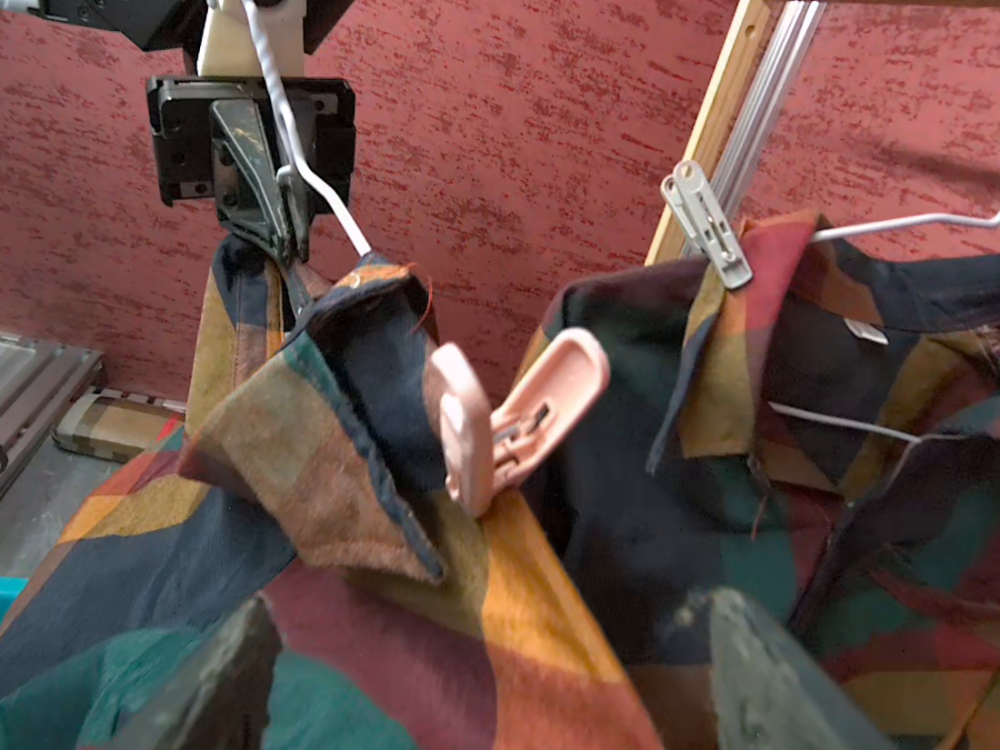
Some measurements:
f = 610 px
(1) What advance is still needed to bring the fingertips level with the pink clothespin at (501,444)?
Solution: around 4.1 cm
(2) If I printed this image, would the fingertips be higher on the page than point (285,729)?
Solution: yes
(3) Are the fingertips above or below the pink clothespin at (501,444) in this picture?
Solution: below
